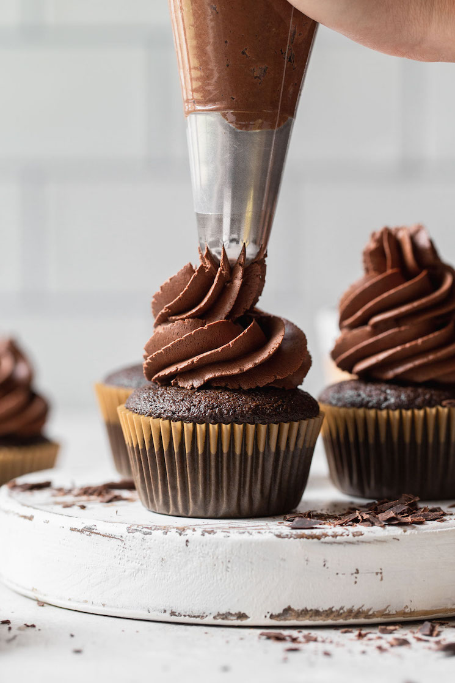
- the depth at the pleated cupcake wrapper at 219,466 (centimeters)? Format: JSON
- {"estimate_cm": 41.7}
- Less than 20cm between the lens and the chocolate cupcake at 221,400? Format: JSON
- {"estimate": false}
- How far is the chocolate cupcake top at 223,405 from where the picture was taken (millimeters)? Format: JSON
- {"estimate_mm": 414}
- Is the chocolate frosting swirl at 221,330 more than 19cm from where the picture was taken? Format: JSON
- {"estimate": true}
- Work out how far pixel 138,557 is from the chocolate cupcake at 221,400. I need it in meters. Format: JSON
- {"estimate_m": 0.060}
